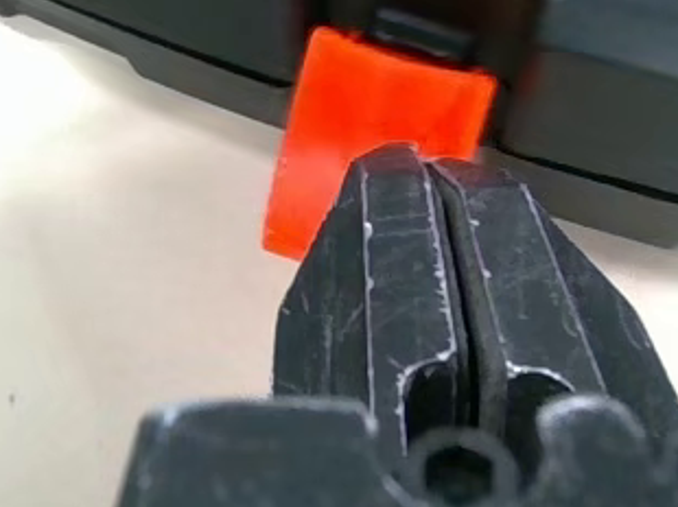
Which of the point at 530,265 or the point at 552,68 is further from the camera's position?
the point at 552,68

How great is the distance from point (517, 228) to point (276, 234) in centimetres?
5.3

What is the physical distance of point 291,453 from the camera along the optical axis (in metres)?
0.05

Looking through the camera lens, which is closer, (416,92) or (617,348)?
(617,348)

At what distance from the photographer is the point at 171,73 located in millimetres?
162

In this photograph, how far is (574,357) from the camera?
0.206 feet

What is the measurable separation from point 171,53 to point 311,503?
116mm

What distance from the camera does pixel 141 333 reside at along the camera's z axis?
0.17 meters

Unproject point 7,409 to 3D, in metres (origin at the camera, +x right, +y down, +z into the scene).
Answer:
(-0.060, 0.028, 0.164)

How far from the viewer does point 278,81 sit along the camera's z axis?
0.14 m

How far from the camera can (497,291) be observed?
68 millimetres

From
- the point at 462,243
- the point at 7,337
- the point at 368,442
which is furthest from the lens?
the point at 7,337

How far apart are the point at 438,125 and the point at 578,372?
0.184 feet

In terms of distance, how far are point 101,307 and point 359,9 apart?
3.10 inches

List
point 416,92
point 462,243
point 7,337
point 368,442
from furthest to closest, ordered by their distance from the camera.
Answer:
point 7,337
point 416,92
point 462,243
point 368,442

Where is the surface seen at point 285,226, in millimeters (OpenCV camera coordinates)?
(-7, -4, 120)

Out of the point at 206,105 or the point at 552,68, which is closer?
the point at 552,68

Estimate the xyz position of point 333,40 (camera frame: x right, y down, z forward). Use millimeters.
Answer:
(-1, -28, 113)

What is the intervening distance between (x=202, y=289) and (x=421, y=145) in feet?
0.22

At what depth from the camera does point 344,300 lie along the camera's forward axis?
0.07 metres

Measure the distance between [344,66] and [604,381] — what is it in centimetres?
6.1

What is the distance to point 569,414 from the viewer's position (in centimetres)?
5.4

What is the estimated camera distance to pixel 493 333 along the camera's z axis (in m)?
0.07
